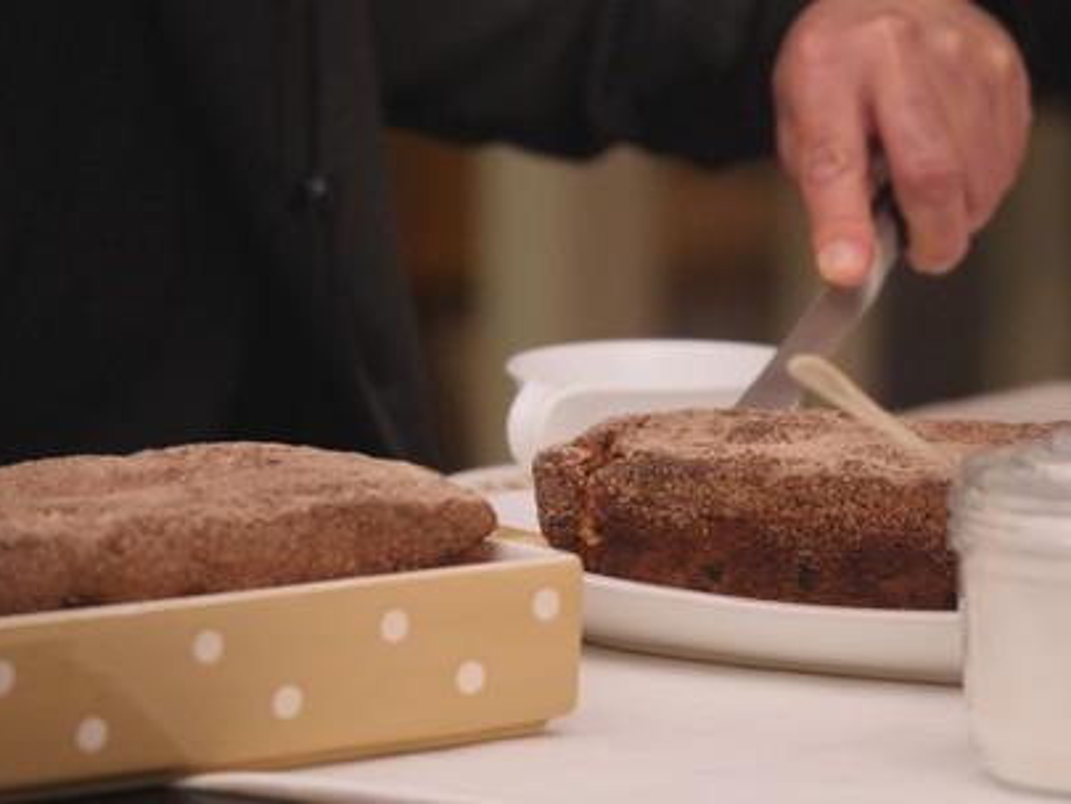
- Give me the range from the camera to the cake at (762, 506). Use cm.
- Close to 123.3 centimetres.
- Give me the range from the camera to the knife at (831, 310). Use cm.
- Close to 152.8 centimetres.
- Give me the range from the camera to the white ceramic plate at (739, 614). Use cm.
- Close to 121.3 centimetres.
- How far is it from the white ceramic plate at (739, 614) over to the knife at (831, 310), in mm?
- Around 334 millimetres, point to point.
